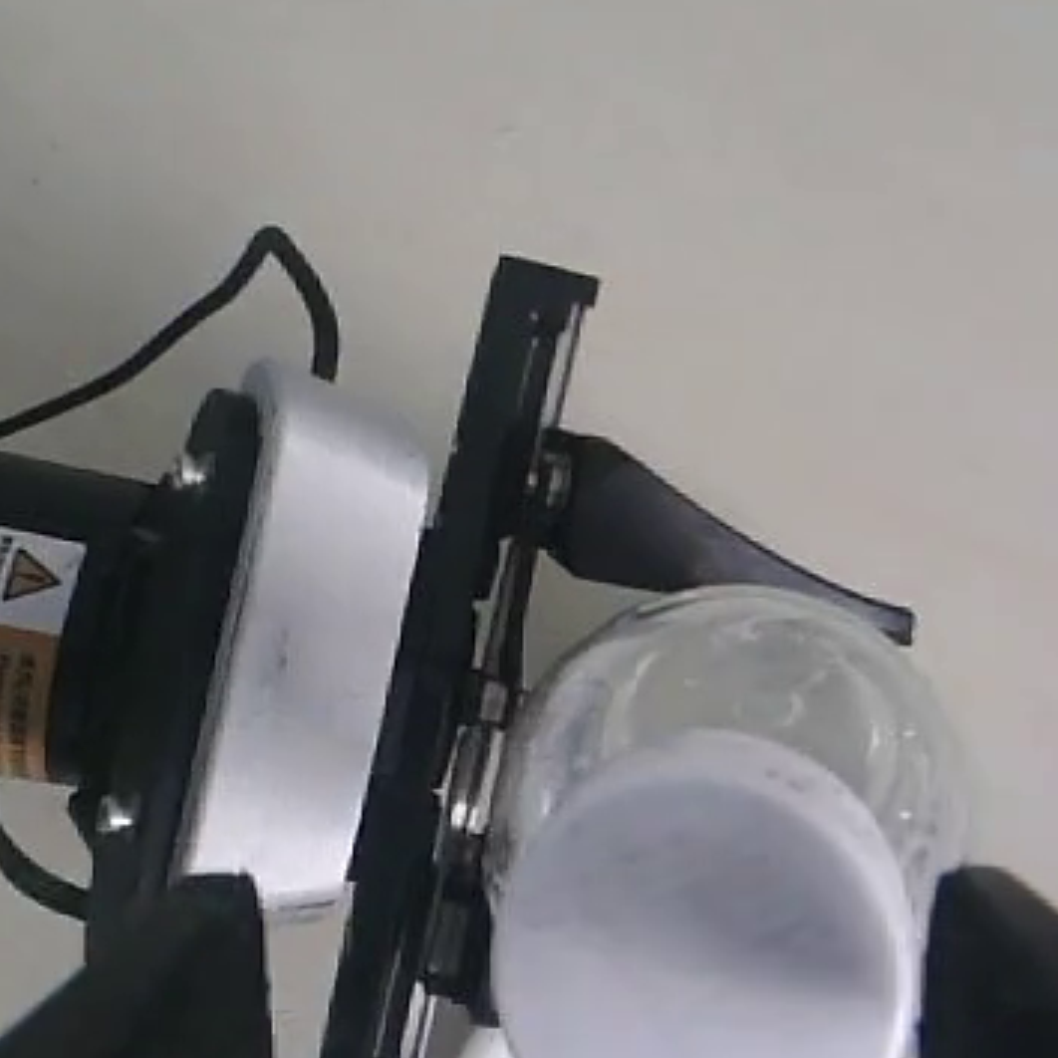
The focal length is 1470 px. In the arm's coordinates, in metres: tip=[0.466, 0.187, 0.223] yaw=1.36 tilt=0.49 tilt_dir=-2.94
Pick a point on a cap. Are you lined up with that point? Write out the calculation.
Cap: pixel (703, 957)
Spot straight below the gripper: (615, 967)
Error right in the image ≈ 0.007 m
Error up in the image ≈ 0.001 m
Image right, in the arm's axes = (cos(yaw), sin(yaw)) = (cos(1.36), sin(1.36)) = (0.209, 0.978)
Image up, in the arm's axes = (-sin(yaw), cos(yaw)) = (-0.978, 0.209)
Move = error right × image right + error up × image up = 0.007 × (0.209, 0.978) + 0.001 × (-0.978, 0.209) = (0.000, 0.007) m
New position = tip + move = (0.466, 0.187) + (0.000, 0.007) = (0.466, 0.194) m
Distance to move = √(0.000² + 0.007²) = 0.007 m
Lined up (within 0.02 m)? 0.007 < 0.02, so yes
